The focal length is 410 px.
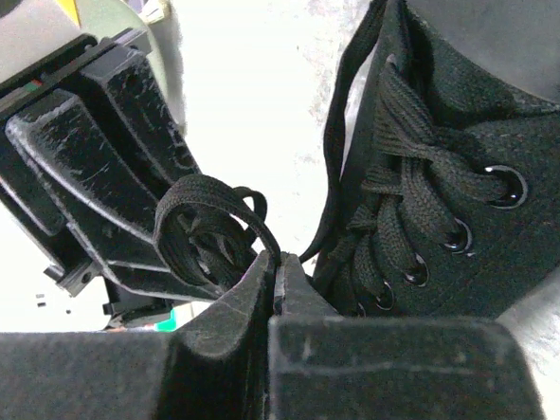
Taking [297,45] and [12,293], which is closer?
[297,45]

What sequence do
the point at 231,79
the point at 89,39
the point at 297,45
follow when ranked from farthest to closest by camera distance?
the point at 231,79, the point at 297,45, the point at 89,39

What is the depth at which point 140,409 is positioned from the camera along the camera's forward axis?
0.103 feet

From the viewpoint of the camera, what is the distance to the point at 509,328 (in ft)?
0.466

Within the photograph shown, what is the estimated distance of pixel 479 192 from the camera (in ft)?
0.267

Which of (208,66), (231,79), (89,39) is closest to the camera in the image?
(89,39)

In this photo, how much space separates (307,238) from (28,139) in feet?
0.607

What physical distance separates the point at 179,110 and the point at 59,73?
41.7 centimetres

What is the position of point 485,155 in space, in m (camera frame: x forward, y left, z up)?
(0.080, -0.041, 0.011)

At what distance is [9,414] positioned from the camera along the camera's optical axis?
3.2 centimetres

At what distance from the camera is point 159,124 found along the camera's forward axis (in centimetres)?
15.8

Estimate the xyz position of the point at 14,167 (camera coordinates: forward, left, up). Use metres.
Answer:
(0.136, 0.086, 0.014)

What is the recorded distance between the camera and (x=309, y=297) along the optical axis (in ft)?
0.324

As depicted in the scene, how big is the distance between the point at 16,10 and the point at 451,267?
0.509 feet

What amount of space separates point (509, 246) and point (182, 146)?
12.3cm

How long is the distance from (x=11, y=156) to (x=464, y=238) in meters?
0.136

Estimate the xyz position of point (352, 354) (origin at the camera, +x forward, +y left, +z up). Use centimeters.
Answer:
(3.3, -0.6, -1.2)

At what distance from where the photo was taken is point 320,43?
0.676 ft

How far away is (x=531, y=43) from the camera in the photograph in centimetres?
7.0

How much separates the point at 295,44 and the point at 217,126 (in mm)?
190

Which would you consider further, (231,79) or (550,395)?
(231,79)

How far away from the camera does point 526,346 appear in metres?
0.137

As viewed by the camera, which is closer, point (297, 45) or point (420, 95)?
point (420, 95)
